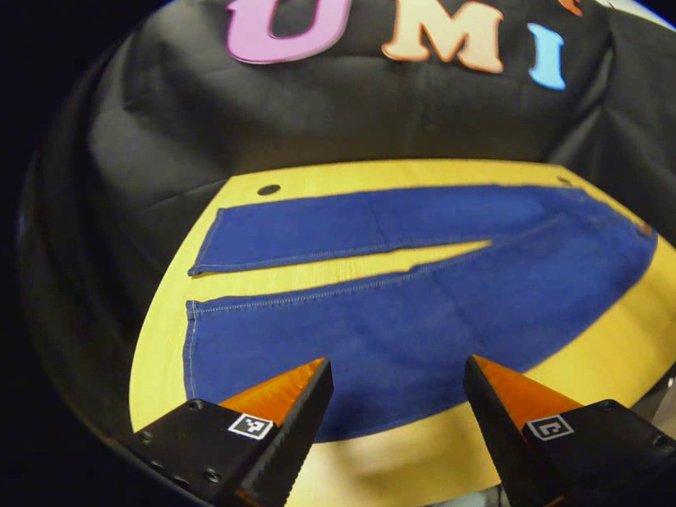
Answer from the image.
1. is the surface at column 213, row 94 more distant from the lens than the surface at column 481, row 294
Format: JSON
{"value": true}
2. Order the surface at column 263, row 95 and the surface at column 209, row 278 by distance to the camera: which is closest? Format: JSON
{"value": "surface at column 209, row 278"}
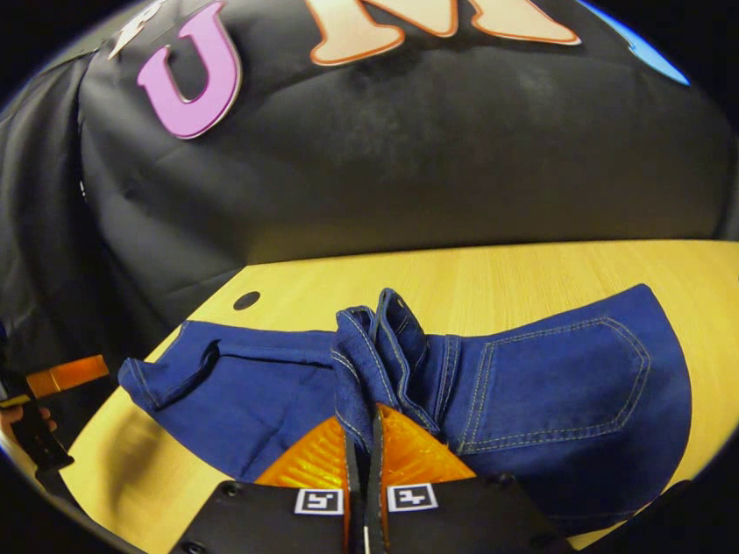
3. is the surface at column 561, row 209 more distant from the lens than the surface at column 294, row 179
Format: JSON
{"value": false}
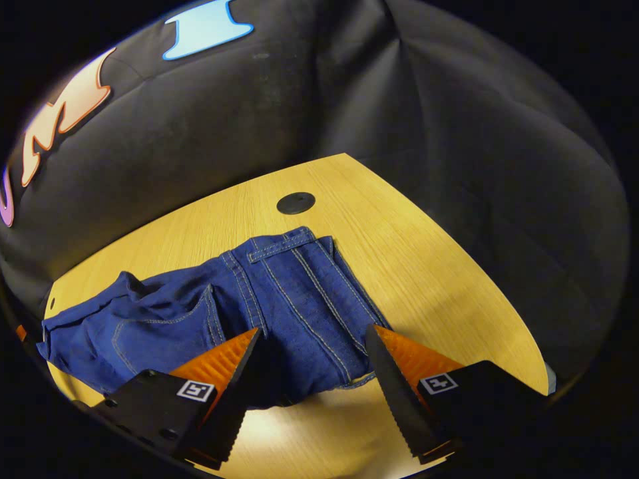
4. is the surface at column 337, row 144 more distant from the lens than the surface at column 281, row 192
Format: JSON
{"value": true}
